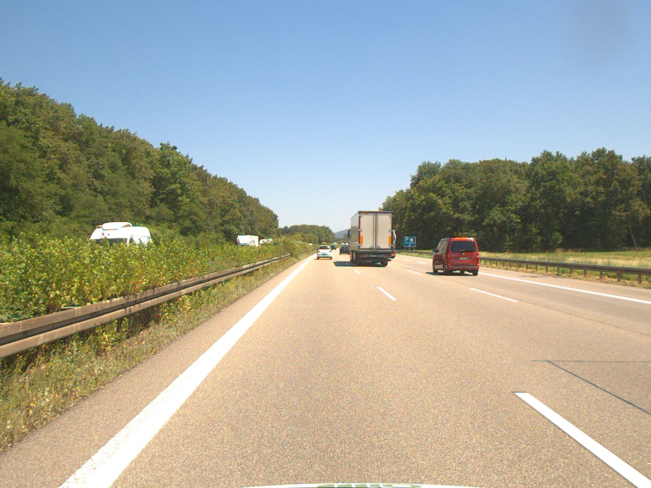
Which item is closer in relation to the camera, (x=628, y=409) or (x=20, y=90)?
(x=628, y=409)

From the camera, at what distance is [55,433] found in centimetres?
533

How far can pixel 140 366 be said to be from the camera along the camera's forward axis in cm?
829

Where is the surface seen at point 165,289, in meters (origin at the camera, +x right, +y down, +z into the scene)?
(-3.01, 0.82, 12.42)

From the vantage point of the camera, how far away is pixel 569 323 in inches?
514

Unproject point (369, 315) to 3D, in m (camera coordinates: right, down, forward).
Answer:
(0.95, 1.49, 14.35)

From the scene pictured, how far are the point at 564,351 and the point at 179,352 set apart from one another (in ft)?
18.3

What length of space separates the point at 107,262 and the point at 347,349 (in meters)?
3.65

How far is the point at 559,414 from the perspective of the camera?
19.6 feet

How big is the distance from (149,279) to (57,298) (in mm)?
2524

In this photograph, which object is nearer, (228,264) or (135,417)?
(135,417)

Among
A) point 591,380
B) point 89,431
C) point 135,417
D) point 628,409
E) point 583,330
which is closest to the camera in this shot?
point 89,431

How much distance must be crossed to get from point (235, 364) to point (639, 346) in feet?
20.8

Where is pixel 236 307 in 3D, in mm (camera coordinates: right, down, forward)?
(-2156, 1462, 15930)

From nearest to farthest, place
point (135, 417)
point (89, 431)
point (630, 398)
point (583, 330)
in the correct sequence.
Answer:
point (89, 431)
point (135, 417)
point (630, 398)
point (583, 330)

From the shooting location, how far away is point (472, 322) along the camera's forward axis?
13.3m

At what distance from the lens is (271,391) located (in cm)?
690

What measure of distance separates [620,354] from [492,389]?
10.9ft

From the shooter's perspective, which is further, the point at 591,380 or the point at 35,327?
the point at 591,380

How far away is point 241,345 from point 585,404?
5236 millimetres

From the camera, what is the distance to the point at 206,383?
7.23 metres

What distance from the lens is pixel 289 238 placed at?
6251cm

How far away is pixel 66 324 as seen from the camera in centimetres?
779
